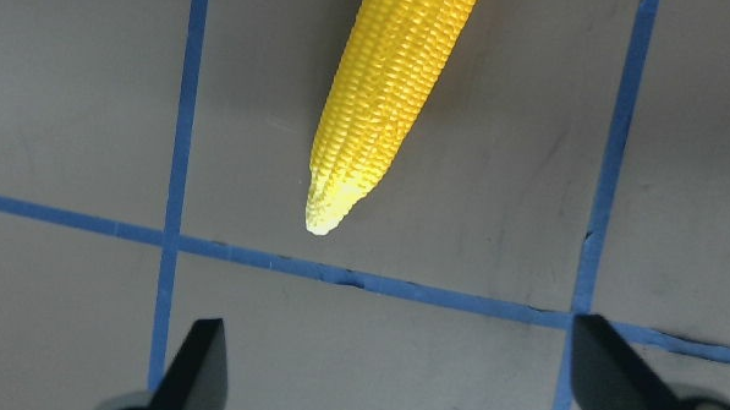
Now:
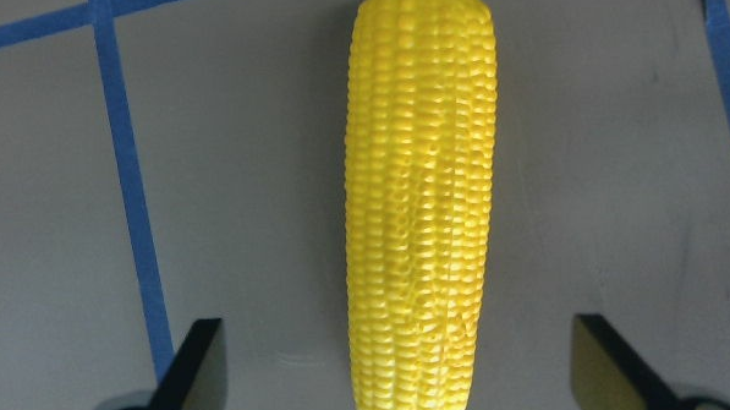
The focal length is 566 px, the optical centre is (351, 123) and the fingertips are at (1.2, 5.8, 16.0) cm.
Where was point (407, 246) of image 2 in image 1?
[382, 66]
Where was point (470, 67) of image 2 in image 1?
out of view
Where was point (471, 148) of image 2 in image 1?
[447, 21]
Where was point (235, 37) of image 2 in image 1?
out of view
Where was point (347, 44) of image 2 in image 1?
out of view
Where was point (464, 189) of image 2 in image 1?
[431, 45]
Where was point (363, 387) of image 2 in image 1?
[320, 144]
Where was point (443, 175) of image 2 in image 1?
[422, 31]
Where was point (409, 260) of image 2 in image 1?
[379, 75]
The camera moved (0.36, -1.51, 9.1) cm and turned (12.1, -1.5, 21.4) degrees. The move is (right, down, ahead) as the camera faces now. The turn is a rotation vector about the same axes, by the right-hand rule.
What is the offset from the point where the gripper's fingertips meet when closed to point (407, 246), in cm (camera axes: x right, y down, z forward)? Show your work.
In image 1: (382, 66)
Lens distortion: small
With the camera's turn undone = (382, 66) rotated by (-12.1, 1.5, -21.4) degrees = (396, 173)
Parallax in y = 173 - 246 = -73 px
Pixels from centre = 173 - 123 = 50 px
Depth = (focal length * move down - pixels from centre * move ahead) / parallax = (566 * (-1.51) - 50 * 9.1) / (-73) = (-854.66 - 455) / (-73) = -1309.66 / (-73) = 17.9 cm
Right of the camera = (x - centre x) * depth / focal length = (407 - 351) * 17.9 / 566 = 1.8 cm
Down from the camera = (y - centre y) * depth / focal length = (246 - 123) * 17.9 / 566 = 3.9 cm
From the fingertips = (right, down, depth) - fingertips = (1.8, 3.9, 17.9) - (1.2, 5.8, 16.0) = (0.6, -1.9, 1.9) cm
Between the fingers? no
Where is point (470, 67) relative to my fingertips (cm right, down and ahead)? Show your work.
In image 1: out of view, so can't triangulate
Estimated depth ≈ 18.3 cm
Right of the camera = (x - centre x) * depth / focal length = (470 - 351) * 18.3 / 566 = 3.8 cm
Down from the camera = (y - centre y) * depth / focal length = (67 - 123) * 18.3 / 566 = -1.8 cm
From the fingertips = (right, down, depth) - fingertips = (3.8, -1.8, 18.3) - (1.2, 5.8, 16.0) = (2.6, -7.6, 2.3) cm
Between the fingers? no
